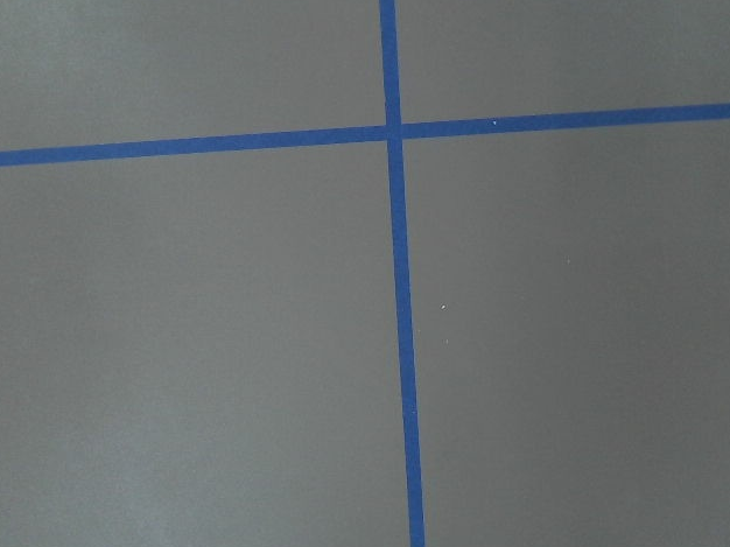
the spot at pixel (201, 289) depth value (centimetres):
36.5
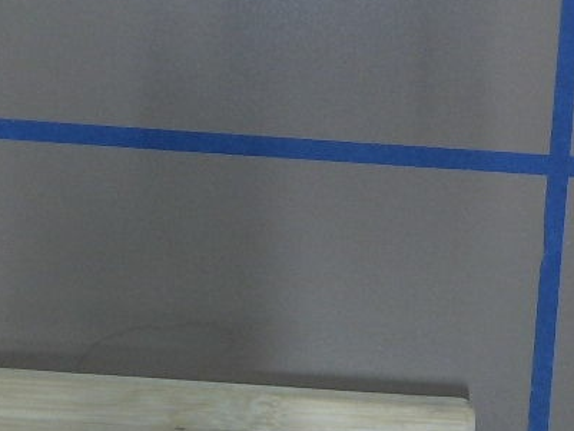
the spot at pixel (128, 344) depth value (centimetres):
32.9
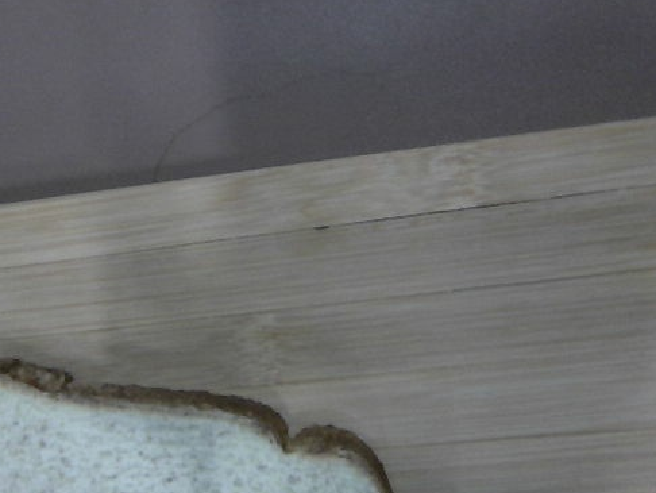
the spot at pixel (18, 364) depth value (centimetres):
19.3
